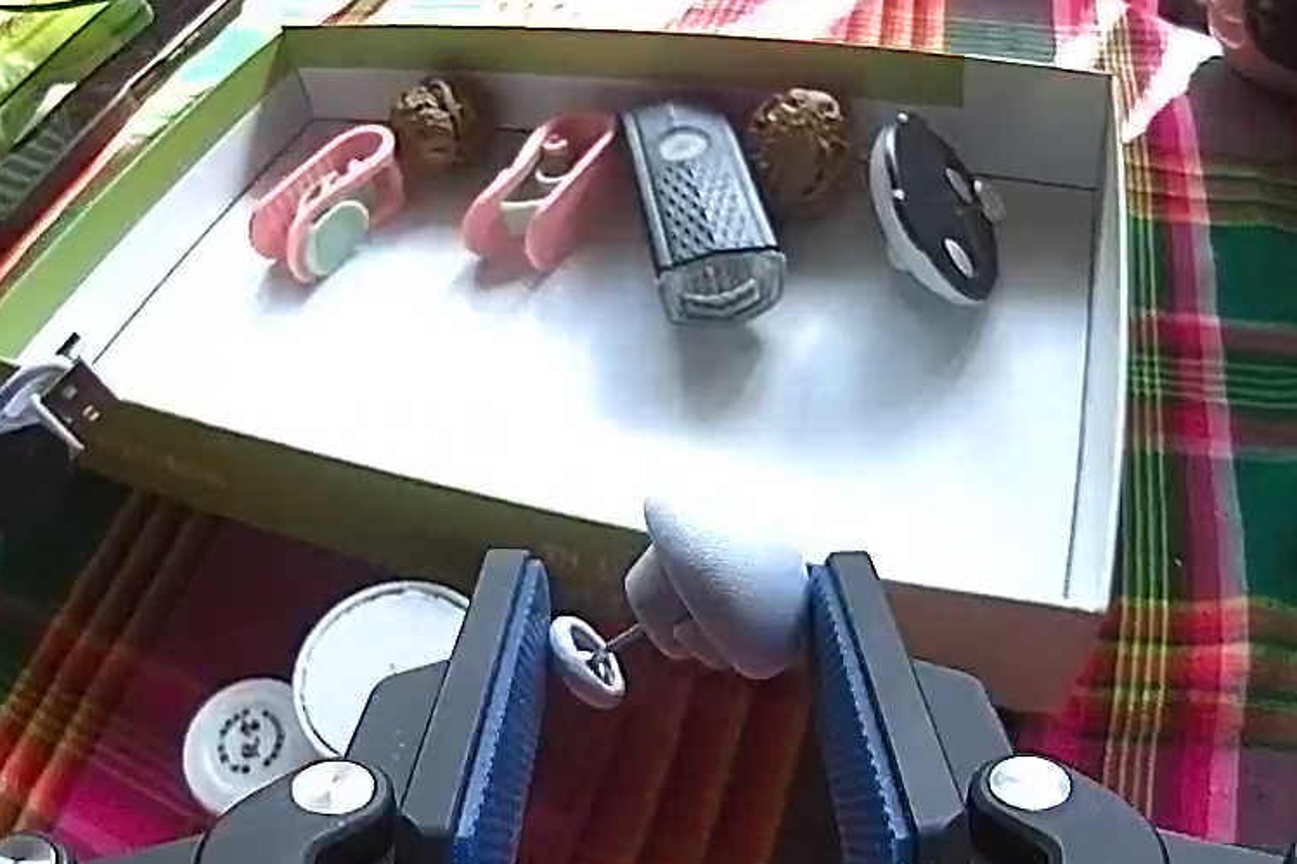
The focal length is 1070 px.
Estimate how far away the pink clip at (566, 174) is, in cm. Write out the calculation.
True span ~ 4.9 cm
Opposite edges: (489, 266), (613, 120)
Apparent span = sqrt((613 - 489)**2 + (266 - 120)**2) = 192 px
Depth = focal length * true span / apparent span = 1070 * 4.9 / 192 = 27.3 cm
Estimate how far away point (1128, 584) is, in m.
0.179
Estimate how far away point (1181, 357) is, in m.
0.215
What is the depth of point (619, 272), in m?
0.254
